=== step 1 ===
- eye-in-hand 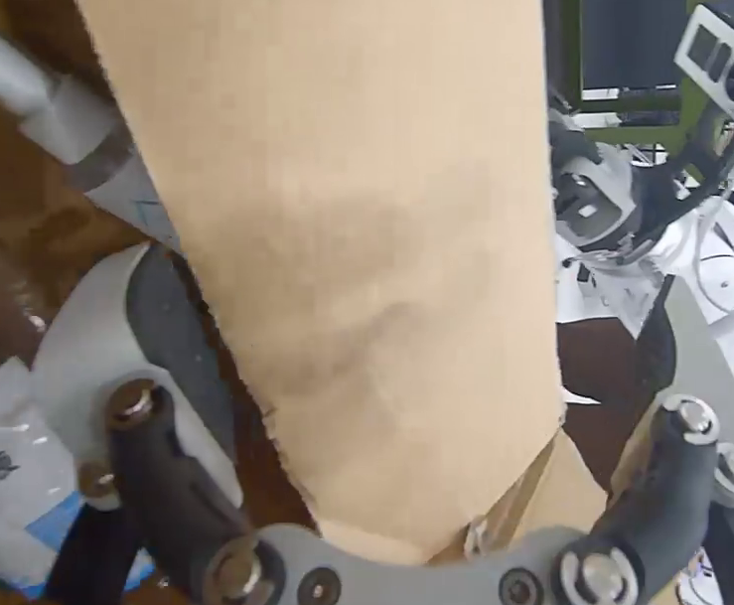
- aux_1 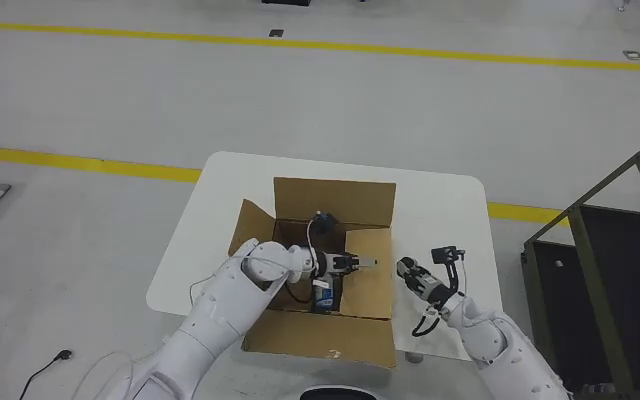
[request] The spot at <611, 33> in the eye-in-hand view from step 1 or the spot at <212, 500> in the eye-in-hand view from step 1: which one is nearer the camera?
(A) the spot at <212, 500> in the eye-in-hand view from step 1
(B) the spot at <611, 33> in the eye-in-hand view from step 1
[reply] A
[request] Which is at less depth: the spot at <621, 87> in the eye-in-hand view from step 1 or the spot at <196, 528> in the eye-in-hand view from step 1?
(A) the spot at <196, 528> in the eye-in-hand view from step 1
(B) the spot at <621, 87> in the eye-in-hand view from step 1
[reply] A
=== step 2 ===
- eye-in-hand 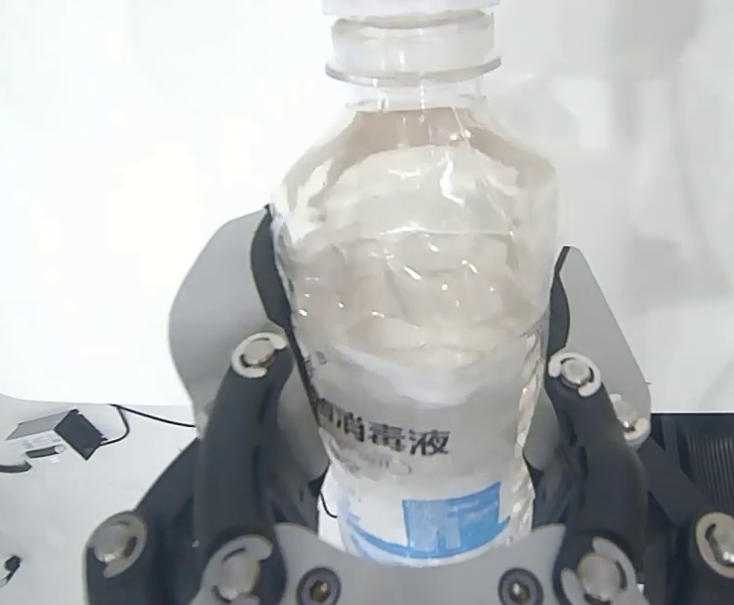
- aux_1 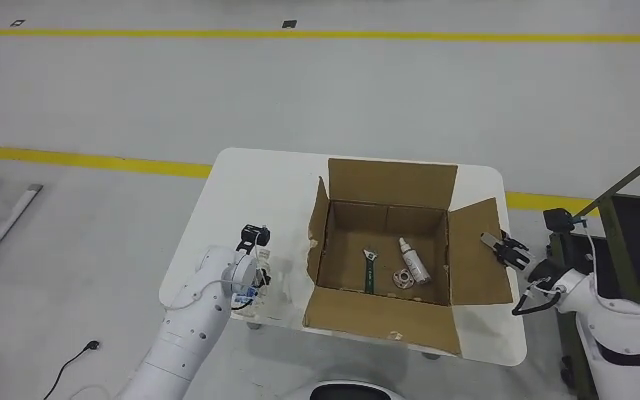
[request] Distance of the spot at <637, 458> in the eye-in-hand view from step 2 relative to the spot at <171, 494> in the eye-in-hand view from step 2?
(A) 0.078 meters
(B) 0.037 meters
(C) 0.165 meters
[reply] A
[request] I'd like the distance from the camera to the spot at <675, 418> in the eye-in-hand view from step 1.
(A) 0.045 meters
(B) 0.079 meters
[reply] B
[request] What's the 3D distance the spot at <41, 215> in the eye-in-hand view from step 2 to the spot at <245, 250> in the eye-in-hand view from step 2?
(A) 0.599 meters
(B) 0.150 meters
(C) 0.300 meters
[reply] B
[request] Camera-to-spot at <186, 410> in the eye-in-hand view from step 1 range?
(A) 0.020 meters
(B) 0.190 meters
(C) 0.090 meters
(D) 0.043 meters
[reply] C
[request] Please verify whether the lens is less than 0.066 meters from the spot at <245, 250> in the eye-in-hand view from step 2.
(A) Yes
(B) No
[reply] B
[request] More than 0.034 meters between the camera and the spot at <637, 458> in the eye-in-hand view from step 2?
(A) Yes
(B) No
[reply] A
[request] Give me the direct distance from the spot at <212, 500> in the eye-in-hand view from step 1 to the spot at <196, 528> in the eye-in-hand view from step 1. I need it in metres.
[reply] 0.005 meters
